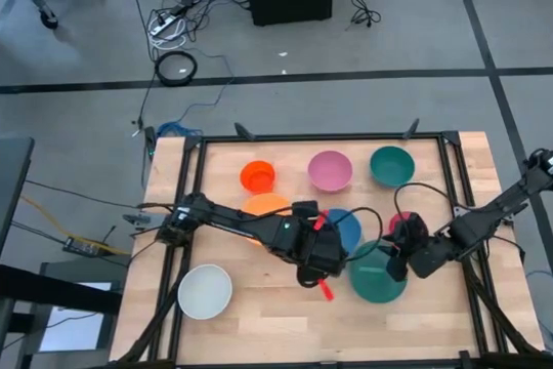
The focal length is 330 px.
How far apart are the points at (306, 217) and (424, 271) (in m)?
0.28
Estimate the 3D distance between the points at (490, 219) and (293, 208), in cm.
43.4
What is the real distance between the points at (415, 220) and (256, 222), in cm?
44.2
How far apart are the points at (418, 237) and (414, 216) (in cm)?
7.5
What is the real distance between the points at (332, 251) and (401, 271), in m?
0.27
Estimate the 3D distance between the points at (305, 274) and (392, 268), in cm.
21.1
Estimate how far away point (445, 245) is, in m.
0.72
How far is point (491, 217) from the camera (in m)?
0.70
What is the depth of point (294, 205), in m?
0.76
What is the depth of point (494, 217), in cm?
69.8
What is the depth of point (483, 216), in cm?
70.5
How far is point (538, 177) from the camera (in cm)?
67.5
